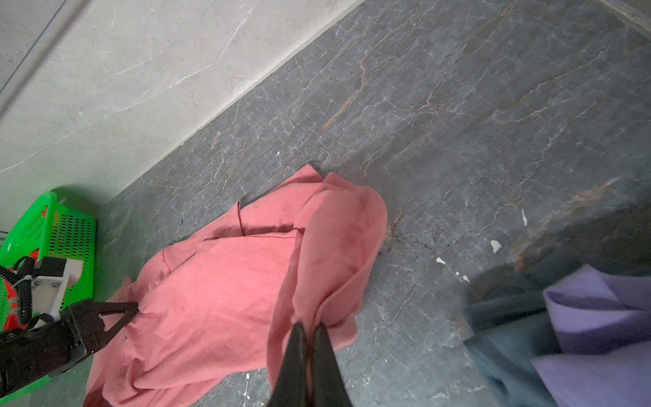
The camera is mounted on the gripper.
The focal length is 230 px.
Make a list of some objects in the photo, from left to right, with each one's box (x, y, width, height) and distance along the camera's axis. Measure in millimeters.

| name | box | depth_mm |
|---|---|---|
| green plastic basket | [0, 192, 96, 212] | 458 |
| dark teal cloth | [464, 251, 187, 156] | 155 |

